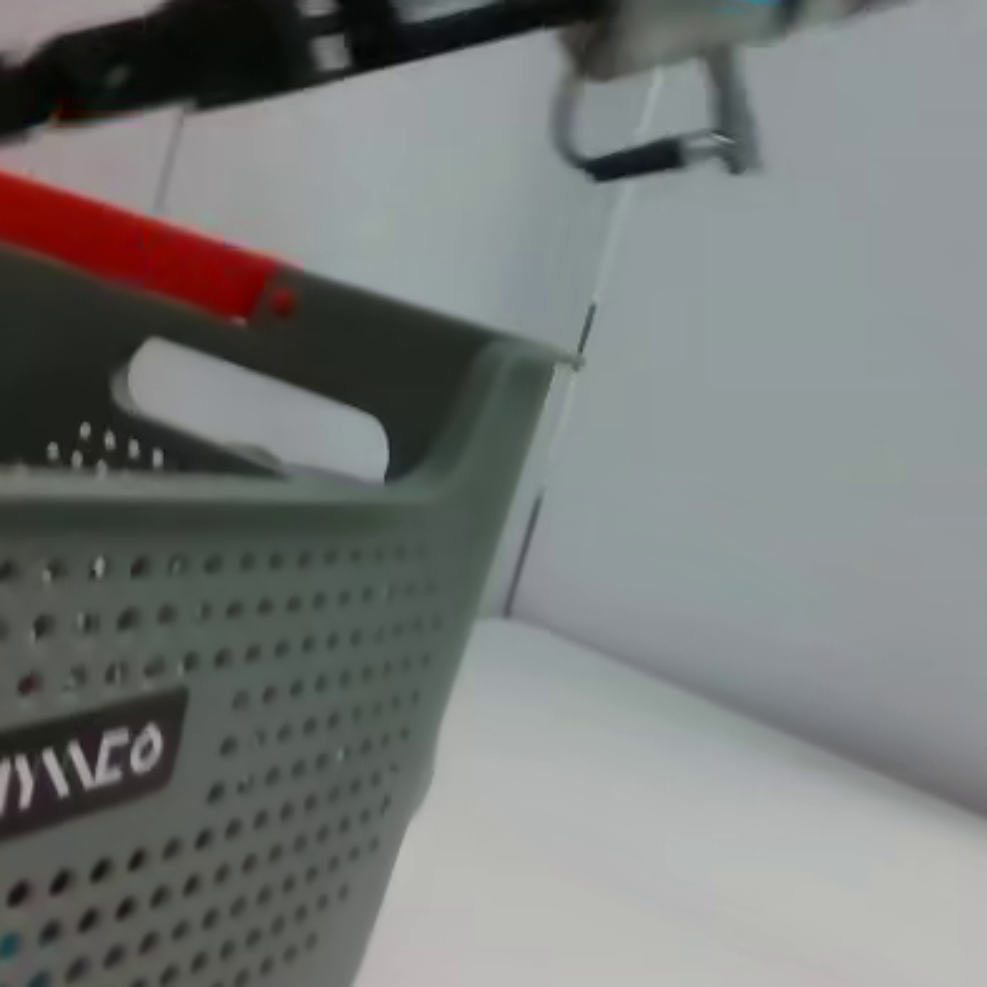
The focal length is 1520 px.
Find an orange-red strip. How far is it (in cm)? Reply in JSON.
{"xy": [18, 212], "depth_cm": 52.6}
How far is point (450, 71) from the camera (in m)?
0.754
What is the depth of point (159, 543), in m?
0.283
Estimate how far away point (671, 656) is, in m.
0.937
